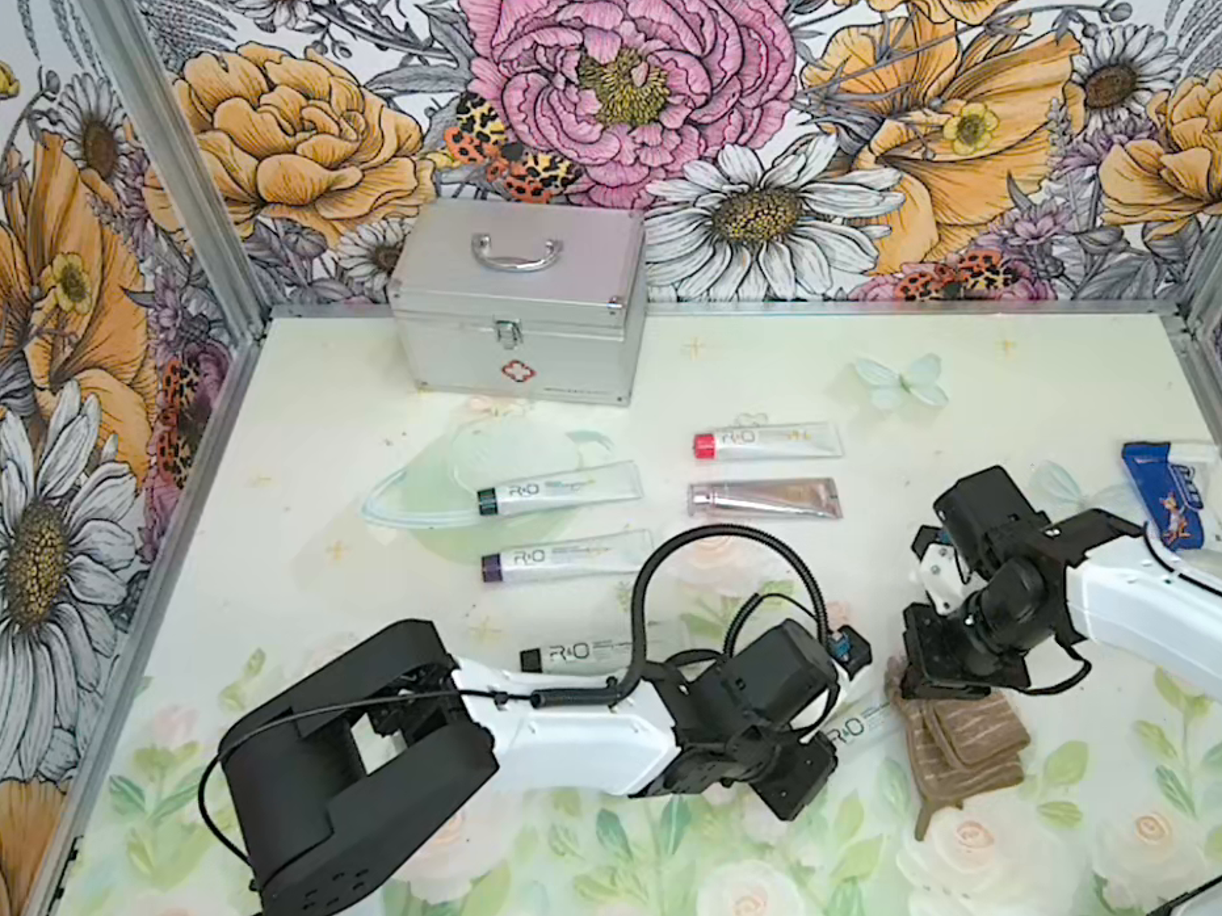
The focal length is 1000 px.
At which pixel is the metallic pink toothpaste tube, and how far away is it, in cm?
(806, 496), 105.6 cm
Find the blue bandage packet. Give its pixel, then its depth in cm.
(1171, 491), 102.7 cm
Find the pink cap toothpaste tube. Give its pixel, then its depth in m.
(784, 441), 1.092 m
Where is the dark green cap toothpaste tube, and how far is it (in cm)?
(587, 484), 105.7 cm
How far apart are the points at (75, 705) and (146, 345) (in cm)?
36.3
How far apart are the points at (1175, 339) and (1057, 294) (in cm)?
15.0
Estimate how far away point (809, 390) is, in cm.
115.7
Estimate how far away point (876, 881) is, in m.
0.822
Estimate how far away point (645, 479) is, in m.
1.072
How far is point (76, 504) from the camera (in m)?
0.926
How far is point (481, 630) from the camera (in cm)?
96.6
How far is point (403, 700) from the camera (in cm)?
52.4
